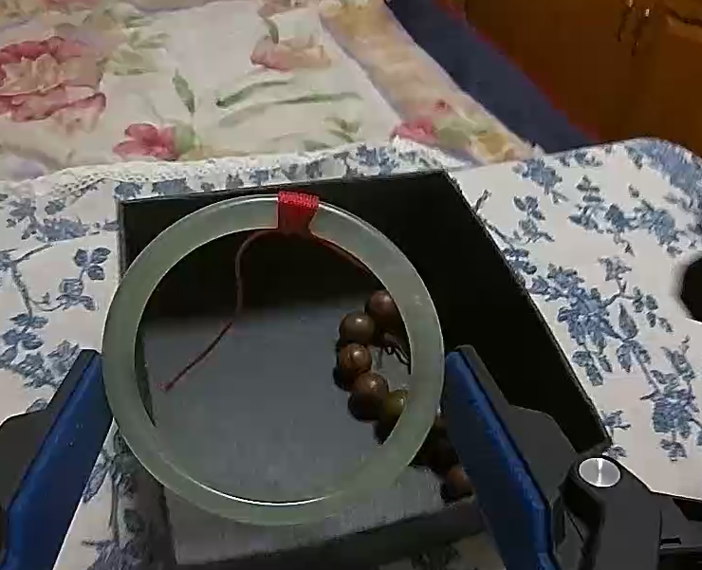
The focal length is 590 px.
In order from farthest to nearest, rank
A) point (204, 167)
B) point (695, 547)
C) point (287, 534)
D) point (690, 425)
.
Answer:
point (204, 167), point (690, 425), point (287, 534), point (695, 547)

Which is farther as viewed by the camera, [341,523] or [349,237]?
[341,523]

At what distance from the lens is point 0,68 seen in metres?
0.827

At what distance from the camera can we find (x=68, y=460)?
0.288 ft

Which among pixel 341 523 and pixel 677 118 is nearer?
pixel 341 523

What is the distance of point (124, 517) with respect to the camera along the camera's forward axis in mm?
174

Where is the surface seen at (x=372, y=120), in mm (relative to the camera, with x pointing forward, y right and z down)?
(851, 35, -244)

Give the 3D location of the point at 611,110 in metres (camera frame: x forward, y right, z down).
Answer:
(1.409, 0.712, -0.442)

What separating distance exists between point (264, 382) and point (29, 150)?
660 millimetres

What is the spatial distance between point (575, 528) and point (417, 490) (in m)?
0.129

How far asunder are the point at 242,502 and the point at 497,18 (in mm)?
1839

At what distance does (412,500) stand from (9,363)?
0.161 meters

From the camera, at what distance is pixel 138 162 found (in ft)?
2.272

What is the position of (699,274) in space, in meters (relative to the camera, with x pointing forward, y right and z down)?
(0.125, 0.086, 0.000)

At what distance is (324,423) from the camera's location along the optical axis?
209 mm

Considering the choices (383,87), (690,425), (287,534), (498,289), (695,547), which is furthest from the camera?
(383,87)

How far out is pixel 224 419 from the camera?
0.664 ft

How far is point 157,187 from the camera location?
66.4 cm

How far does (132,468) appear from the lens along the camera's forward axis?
0.187 metres

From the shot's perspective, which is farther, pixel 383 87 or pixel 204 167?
pixel 383 87

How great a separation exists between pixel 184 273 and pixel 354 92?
0.750 metres

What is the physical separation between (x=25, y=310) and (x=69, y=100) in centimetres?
70.6

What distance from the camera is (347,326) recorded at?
8.89 inches
